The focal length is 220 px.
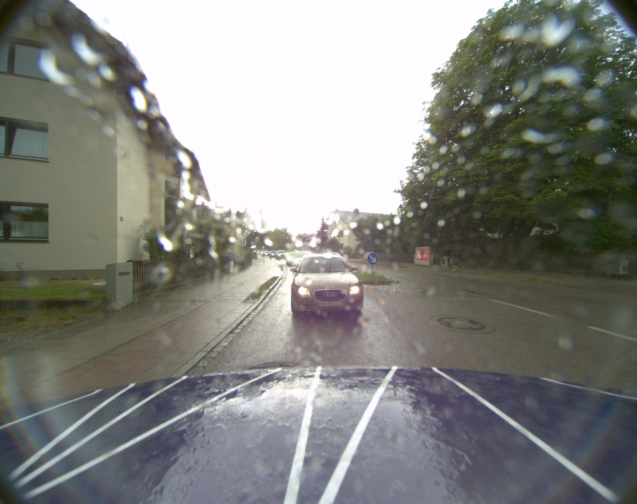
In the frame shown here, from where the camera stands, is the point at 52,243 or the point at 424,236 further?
the point at 424,236

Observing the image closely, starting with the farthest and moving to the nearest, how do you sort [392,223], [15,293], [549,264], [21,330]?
1. [392,223]
2. [549,264]
3. [15,293]
4. [21,330]

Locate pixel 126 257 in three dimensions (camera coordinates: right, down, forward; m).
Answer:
(-8.45, 0.14, 9.76)

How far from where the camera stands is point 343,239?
47145 mm

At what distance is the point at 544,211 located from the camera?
32.3 ft

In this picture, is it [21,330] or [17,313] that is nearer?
[21,330]

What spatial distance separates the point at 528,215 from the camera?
9.88 meters

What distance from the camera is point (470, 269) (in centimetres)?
1551

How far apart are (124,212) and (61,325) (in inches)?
264

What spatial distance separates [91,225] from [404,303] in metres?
11.7

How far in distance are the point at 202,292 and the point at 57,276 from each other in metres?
5.43

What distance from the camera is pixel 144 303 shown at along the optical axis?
20.9 ft

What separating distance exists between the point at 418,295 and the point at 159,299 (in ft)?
27.6

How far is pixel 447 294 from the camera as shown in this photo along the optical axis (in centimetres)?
781

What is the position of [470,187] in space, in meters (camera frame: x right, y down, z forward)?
(7.83, -3.45, 11.64)

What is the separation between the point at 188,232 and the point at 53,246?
26.5ft

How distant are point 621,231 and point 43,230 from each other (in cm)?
2238

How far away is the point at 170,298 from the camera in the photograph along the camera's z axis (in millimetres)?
7187

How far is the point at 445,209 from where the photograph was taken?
15679 millimetres

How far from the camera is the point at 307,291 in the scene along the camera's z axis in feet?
16.1

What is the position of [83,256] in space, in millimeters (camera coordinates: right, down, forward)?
(-8998, 55, 8533)

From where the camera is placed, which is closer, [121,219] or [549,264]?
[121,219]

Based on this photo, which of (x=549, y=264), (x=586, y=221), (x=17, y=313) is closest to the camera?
(x=17, y=313)
